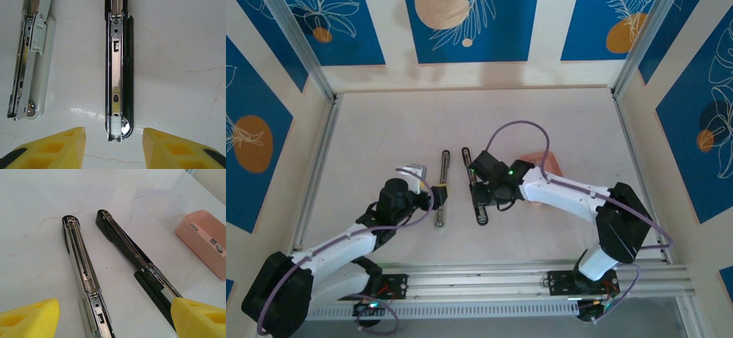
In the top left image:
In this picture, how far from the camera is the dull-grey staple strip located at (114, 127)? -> Roughly 15.6 centimeters.
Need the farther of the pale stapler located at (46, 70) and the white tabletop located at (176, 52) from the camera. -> The pale stapler.
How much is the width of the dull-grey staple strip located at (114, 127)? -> Roughly 1.2 centimeters.
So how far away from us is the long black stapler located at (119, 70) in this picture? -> Roughly 14.6 centimeters.
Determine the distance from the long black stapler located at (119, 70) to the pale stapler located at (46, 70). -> Roughly 11.4 centimeters.
